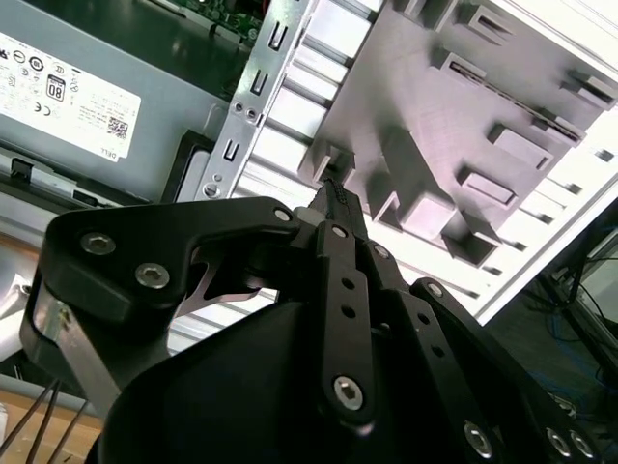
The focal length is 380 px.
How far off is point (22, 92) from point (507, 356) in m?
0.25

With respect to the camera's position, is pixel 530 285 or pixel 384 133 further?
pixel 530 285

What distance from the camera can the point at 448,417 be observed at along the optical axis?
6.6cm

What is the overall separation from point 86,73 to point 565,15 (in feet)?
1.15

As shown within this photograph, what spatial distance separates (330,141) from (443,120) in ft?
0.34

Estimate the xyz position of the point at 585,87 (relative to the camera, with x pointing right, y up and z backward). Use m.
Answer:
(0.228, 0.117, -0.310)

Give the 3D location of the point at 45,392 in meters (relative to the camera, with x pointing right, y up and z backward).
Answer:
(-0.367, -0.229, -0.529)

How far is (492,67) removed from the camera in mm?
320

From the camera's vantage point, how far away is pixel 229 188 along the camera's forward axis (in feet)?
0.69

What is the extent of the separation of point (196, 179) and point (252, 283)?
11.7 centimetres

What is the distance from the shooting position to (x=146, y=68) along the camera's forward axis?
0.19 metres

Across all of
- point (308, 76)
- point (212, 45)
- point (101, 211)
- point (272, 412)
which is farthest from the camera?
point (308, 76)

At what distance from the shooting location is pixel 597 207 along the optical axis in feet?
1.29

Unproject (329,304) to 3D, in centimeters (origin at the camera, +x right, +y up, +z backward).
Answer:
(0.5, -1.6, -8.3)

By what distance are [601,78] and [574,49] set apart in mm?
33

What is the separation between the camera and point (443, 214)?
0.789 ft

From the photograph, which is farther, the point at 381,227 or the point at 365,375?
the point at 381,227

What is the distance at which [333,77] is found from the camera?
337 millimetres

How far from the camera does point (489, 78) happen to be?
1.066ft

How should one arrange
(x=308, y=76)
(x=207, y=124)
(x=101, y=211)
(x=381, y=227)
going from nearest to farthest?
(x=101, y=211)
(x=207, y=124)
(x=308, y=76)
(x=381, y=227)

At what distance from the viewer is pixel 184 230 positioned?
0.295ft

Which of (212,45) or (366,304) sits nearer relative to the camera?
(366,304)

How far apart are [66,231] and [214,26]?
0.29 meters
